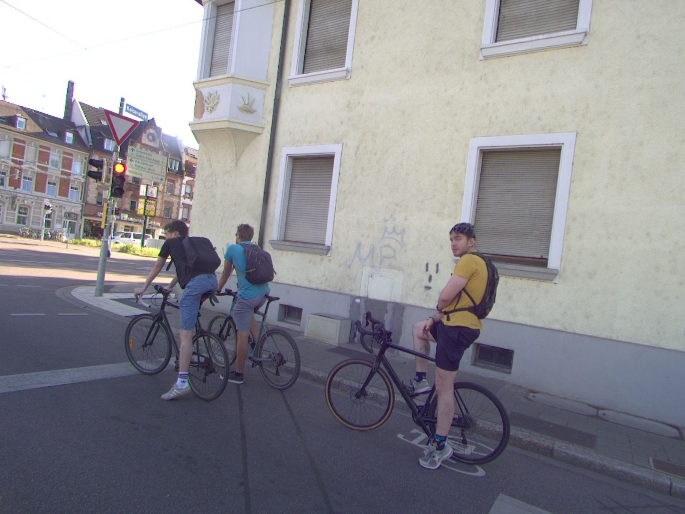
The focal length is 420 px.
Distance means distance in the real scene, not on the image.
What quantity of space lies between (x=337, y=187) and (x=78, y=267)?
14.3 m

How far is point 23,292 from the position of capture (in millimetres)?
9819

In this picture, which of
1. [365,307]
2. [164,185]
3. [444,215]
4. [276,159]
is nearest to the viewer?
[444,215]

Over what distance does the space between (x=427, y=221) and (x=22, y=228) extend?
5797 cm

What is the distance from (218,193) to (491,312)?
801cm

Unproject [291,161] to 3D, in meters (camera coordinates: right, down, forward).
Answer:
(-1.06, -1.93, 9.01)

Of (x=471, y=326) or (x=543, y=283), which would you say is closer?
(x=471, y=326)

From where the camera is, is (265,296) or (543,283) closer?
(265,296)

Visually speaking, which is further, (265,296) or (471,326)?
(265,296)

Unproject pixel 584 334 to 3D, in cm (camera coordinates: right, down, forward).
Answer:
(337, 103, 575)

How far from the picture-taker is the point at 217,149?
9924 millimetres

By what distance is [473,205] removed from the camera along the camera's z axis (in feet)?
22.1

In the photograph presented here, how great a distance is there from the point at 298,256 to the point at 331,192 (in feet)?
4.71

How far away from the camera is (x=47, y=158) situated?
5203cm

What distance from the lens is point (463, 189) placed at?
6802mm

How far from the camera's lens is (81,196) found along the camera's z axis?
182ft

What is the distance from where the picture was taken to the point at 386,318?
24.0ft

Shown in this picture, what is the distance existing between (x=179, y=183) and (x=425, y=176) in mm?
66215

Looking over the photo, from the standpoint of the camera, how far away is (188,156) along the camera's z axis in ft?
231

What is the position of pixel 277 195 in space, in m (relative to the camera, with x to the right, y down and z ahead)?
(-1.37, -1.23, 8.98)

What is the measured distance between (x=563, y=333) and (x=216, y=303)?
4663mm

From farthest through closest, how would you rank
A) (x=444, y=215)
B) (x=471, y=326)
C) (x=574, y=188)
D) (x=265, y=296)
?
(x=444, y=215) > (x=574, y=188) > (x=265, y=296) > (x=471, y=326)

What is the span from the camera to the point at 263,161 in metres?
9.31
